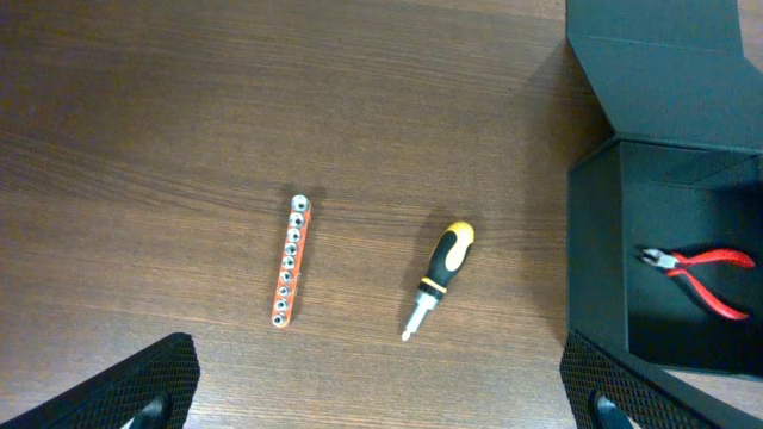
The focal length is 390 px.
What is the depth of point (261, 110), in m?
0.406
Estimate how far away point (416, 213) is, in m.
0.384
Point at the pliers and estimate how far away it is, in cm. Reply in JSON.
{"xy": [674, 262], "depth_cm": 37.4}
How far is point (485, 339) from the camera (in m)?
0.358
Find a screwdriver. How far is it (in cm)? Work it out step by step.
Position in the image: (454, 244)
Edge pixels: (402, 338), (467, 223)
Span in the image = √((467 − 402)² + (338 − 223)²) = 132 px
True span ≈ 12.0 cm
Depth = focal length × true span ÷ span in the image = 390 × 12.0 ÷ 132 = 35.5 cm
